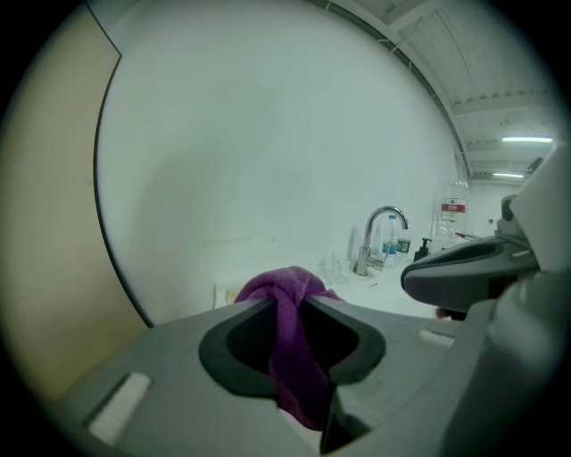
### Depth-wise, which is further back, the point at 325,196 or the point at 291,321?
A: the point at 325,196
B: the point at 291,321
A

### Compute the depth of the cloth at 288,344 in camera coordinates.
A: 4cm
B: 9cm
B

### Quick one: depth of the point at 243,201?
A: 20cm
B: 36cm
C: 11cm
B

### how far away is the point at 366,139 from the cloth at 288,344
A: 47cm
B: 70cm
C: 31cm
B

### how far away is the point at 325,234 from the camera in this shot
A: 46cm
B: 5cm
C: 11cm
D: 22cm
A

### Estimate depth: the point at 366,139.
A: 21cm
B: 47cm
B

